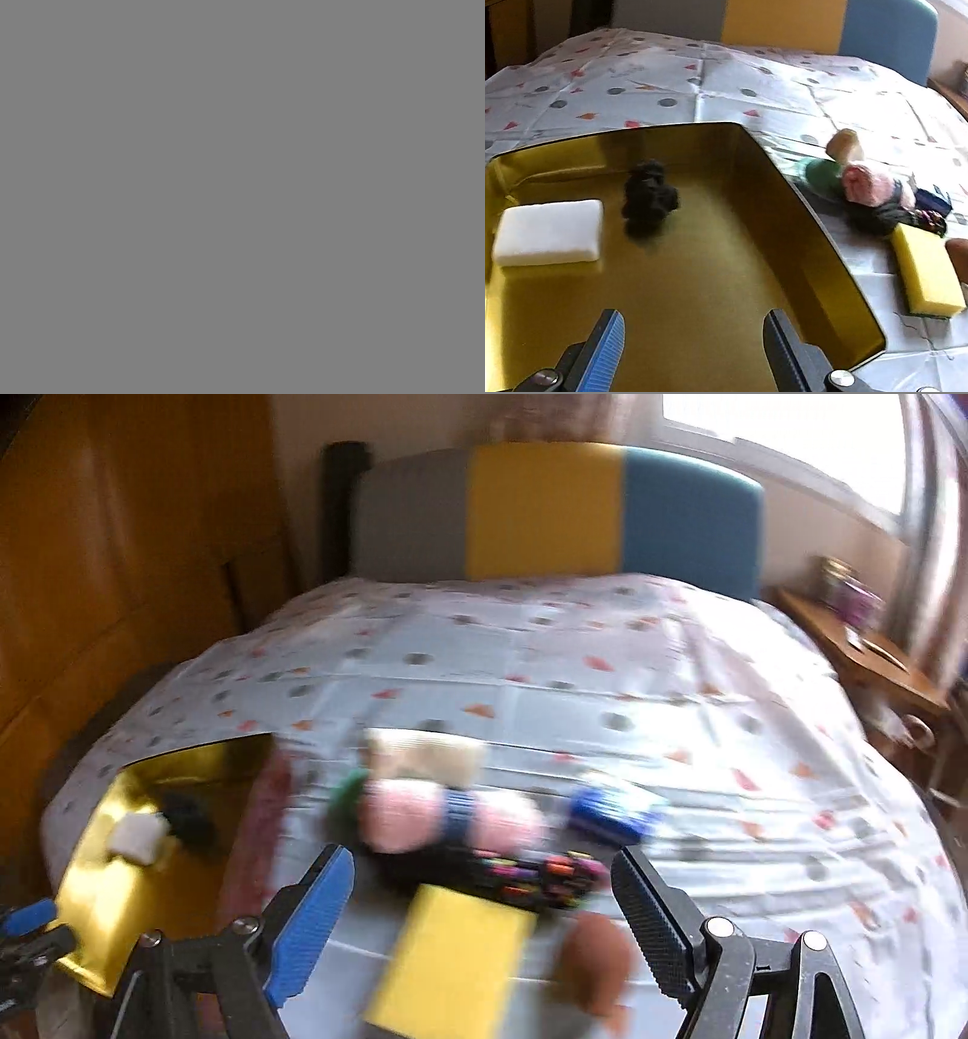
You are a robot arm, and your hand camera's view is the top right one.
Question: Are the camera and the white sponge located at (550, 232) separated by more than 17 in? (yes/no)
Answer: No.

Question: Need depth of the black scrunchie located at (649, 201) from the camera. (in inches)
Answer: 10.6 in.

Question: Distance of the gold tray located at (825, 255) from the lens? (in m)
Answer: 0.238 m.

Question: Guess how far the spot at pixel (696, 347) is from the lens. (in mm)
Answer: 210 mm.

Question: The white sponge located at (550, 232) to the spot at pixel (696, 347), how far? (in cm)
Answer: 15.2 cm.

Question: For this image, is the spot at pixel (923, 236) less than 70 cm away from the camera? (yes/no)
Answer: Yes.

